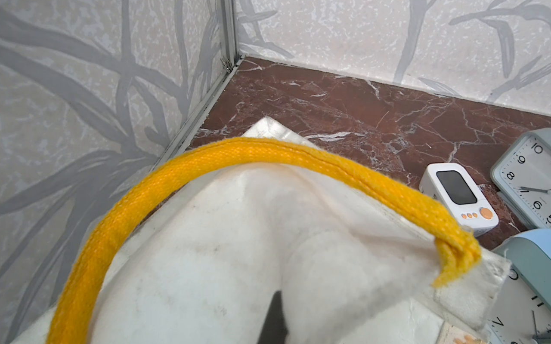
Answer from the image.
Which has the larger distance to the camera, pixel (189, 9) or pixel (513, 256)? pixel (189, 9)
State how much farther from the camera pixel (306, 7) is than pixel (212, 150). around 438mm
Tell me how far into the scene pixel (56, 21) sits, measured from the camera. around 295mm
